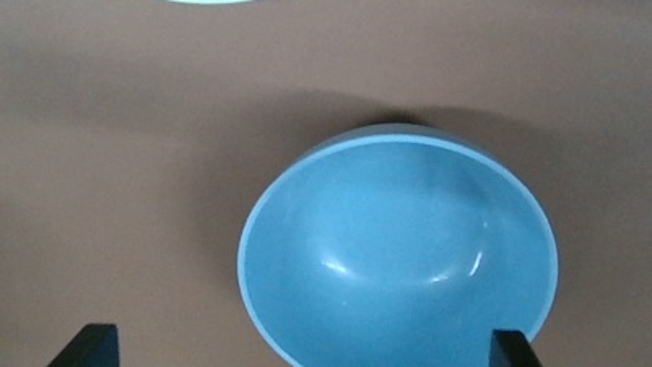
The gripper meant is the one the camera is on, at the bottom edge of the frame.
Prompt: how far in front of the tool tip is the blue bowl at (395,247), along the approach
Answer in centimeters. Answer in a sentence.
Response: The approach-axis offset between the TCP and the blue bowl at (395,247) is 15.6 cm.

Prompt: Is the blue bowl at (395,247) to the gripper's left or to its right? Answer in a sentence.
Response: In the photo, the blue bowl at (395,247) is found to the right of the gripper.

